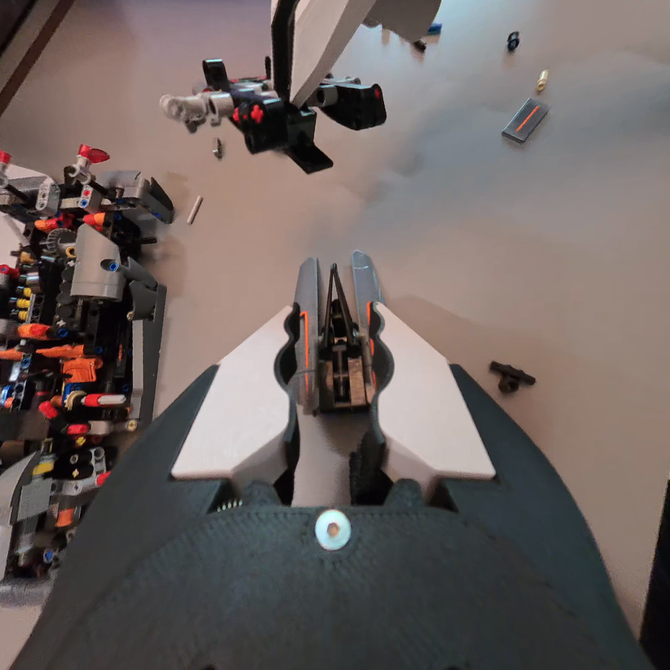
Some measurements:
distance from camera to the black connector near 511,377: 161 mm
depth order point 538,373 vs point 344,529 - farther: Point 538,373
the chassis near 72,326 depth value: 177 mm
